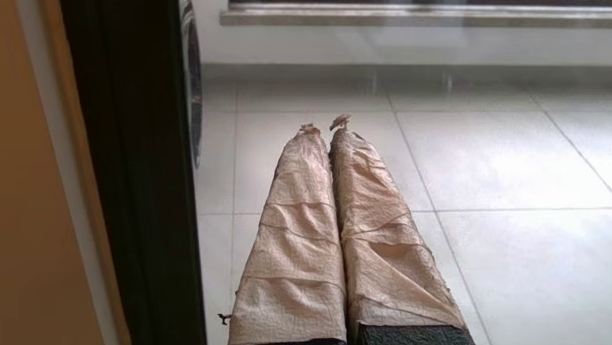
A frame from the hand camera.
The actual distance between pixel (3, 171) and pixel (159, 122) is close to 5.9 in.
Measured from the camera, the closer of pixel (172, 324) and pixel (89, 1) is pixel (89, 1).
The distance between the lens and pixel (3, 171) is 17.3 in.
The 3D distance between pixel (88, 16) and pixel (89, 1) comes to 0.5 in.
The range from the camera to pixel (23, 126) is 16.6 in.
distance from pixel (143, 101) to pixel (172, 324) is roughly 12.8 in
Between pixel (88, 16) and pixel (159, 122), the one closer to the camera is pixel (88, 16).
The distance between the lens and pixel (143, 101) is 20.7 in.
